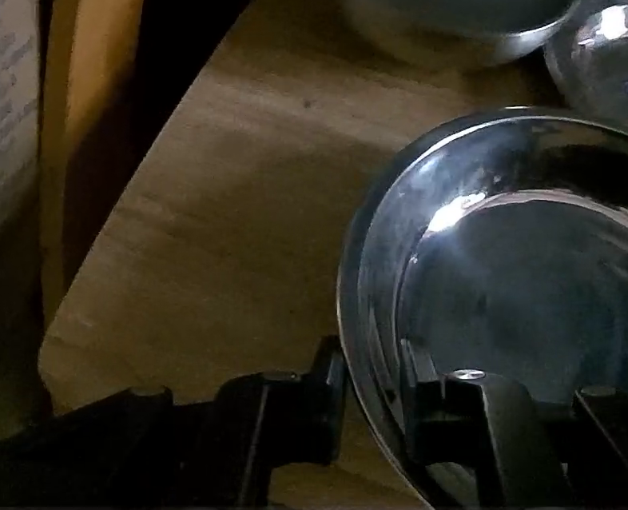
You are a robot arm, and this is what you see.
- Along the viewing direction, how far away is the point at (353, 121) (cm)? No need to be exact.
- It's about 25 cm away.
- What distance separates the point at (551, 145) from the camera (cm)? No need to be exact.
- The depth is 19 cm.
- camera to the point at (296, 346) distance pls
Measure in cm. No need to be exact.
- I'd say 21 cm.
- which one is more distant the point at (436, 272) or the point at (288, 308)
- The point at (288, 308) lies farther out.
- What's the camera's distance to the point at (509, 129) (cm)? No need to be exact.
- I'd estimate 19 cm.
